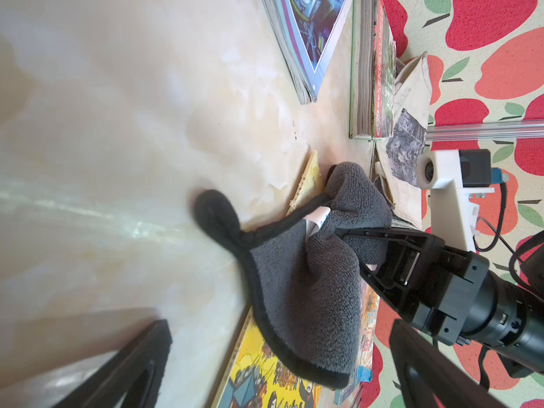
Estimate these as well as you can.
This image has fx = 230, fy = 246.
### Do I correct left or right to get aligned with the book near (307, 23)? Tell me briefly.
Right, judging by the image.

### Along the direction of approach, how far does the book near (307, 23) lie ahead of the tips, in cm? Tell me briefly.
Roughly 15.1 centimetres ahead of the tips.

### From the tips of the fingers, how far is it to the cloth near (280, 265), in cm? Tell me briefly.
Looks like 6.0 centimetres.

### Tool frame: the book near (307, 23)'s up/down offset from the tool axis, in cm? Tell me briefly.
Shift 12.3 centimetres up to line up.

